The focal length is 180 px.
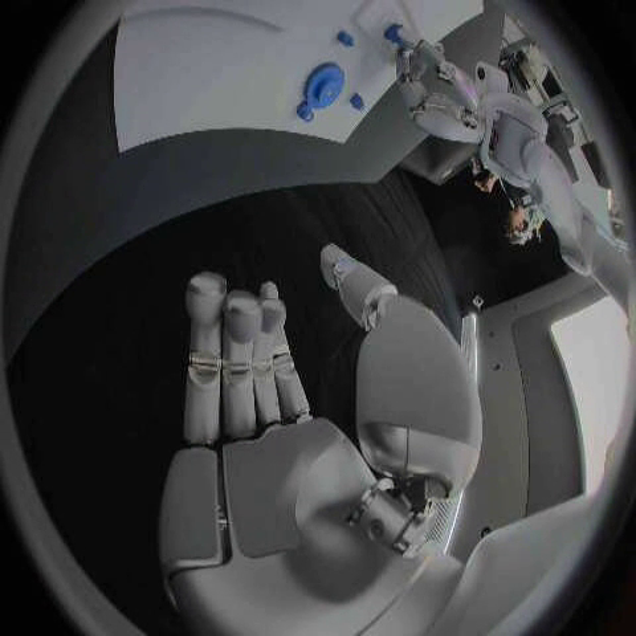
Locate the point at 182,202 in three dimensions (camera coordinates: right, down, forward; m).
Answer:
(-0.203, -0.144, 0.212)

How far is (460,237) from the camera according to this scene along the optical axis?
91.19 inches

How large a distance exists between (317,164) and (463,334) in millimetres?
3446

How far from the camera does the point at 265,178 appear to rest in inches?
12.07

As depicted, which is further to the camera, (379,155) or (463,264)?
(463,264)

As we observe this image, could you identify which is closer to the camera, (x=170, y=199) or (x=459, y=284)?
(x=170, y=199)

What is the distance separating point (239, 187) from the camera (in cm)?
28.2

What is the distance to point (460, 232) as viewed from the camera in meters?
2.292

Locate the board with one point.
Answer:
(199, 68)

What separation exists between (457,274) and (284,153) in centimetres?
345.1

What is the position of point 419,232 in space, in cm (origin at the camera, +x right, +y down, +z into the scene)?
(137.4, -87.7, 196.9)

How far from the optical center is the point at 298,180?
384 millimetres

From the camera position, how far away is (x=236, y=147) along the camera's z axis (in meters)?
0.200

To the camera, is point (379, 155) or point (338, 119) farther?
point (379, 155)

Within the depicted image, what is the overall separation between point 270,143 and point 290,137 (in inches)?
1.45

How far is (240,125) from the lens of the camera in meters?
0.168

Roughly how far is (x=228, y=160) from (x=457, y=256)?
11.517 feet

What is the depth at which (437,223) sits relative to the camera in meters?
2.364
